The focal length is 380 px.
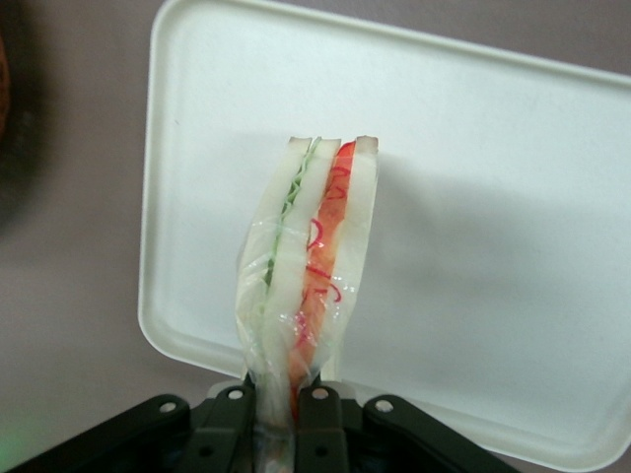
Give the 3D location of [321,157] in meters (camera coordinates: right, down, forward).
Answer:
(0.002, -0.041, 0.185)

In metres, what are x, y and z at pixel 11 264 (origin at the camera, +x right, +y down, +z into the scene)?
(-0.262, 0.020, 0.324)

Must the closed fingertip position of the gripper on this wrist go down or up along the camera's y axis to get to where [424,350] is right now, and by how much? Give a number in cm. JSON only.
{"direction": "down", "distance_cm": 2.9}

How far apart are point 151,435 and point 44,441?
41.3 cm

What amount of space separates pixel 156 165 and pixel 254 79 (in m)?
0.092

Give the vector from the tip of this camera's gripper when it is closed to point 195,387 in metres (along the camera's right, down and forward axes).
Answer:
(-0.096, 0.077, 0.173)

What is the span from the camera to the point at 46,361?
14.05 inches

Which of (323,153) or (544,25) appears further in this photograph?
(544,25)

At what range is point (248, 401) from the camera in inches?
4.48

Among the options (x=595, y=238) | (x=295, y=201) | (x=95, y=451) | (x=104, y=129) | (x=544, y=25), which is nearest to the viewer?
(x=95, y=451)

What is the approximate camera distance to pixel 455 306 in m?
0.270

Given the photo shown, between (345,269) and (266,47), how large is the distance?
0.161 meters

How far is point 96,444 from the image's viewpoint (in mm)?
94

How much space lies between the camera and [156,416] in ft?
0.342

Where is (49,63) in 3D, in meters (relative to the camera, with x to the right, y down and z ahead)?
(-0.182, -0.121, 0.258)

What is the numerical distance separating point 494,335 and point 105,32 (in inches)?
13.19

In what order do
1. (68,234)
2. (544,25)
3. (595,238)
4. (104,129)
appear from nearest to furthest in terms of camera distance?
1. (544,25)
2. (595,238)
3. (104,129)
4. (68,234)

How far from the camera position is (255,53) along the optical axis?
237 mm

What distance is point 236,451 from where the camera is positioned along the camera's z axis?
0.287 ft

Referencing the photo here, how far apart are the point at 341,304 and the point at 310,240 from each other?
29 millimetres

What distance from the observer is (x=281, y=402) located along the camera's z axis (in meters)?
0.132

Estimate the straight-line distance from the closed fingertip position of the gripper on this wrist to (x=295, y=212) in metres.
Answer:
0.065

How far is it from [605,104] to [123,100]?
0.300 metres

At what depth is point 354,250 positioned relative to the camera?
15.4 cm

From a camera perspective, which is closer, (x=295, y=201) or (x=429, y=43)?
(x=295, y=201)

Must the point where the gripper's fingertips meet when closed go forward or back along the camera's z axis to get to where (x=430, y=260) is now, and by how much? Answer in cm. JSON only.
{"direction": "forward", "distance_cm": 9.8}

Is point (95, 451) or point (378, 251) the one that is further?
point (378, 251)
